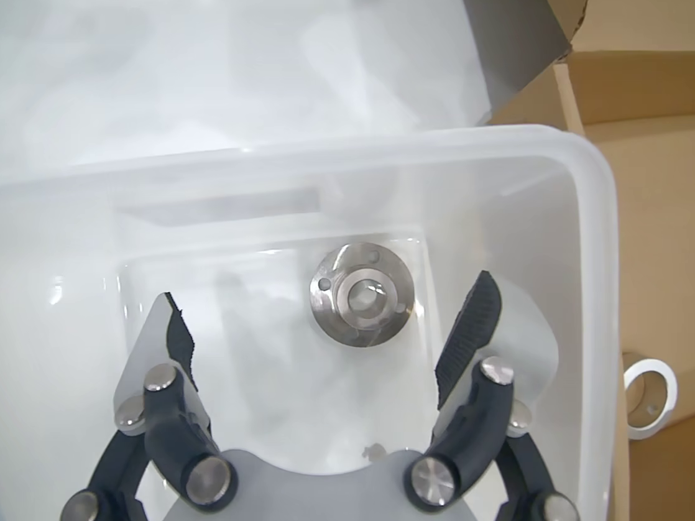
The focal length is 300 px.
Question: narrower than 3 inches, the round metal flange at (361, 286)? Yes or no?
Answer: Yes.

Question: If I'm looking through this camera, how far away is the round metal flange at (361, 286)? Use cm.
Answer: About 17.3 centimetres.

